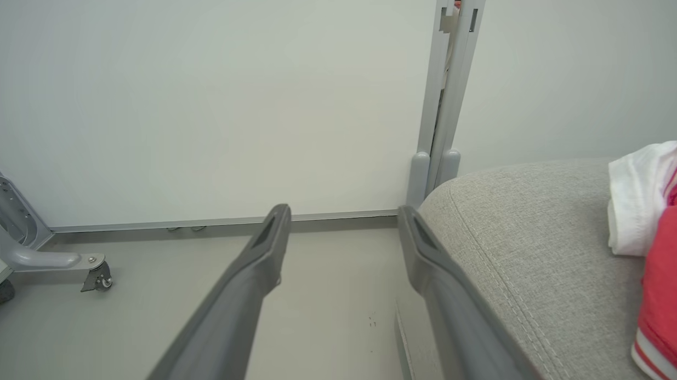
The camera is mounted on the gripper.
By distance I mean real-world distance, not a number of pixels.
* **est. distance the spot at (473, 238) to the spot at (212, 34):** 19.6 inches.
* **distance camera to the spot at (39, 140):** 20.7 inches.
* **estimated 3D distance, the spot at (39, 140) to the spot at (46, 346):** 16.5 inches.
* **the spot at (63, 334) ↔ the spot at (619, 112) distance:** 49.1 inches.
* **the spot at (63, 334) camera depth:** 19.9 inches.
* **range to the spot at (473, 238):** 10.1 inches.
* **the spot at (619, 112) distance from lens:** 21.9 inches.
